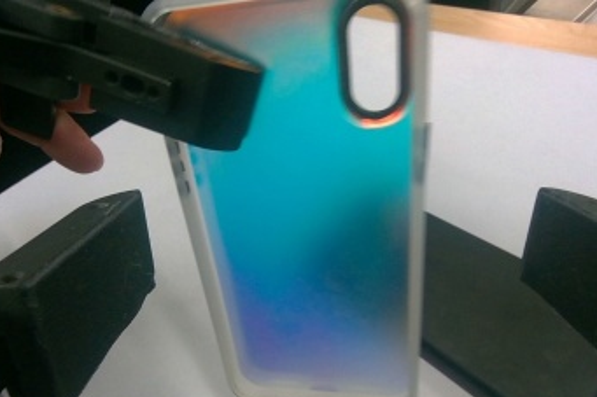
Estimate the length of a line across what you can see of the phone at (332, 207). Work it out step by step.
Actual span: about 6.5 cm
Opposite edges: (184, 207), (421, 207)
Span in pixels = 421 - 184 = 237 px
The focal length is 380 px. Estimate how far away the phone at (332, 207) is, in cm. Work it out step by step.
Distance = focal length * actual span / span in pixels = 380 * 6.5 / 237 = 10.4 cm
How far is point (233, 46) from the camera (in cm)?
8.5
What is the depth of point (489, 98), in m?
0.326
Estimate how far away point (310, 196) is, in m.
0.099
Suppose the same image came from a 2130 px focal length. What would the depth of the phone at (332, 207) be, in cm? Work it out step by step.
Distance = focal length * actual span / span in pixels = 2130 * 6.5 / 237 = 58.4 cm
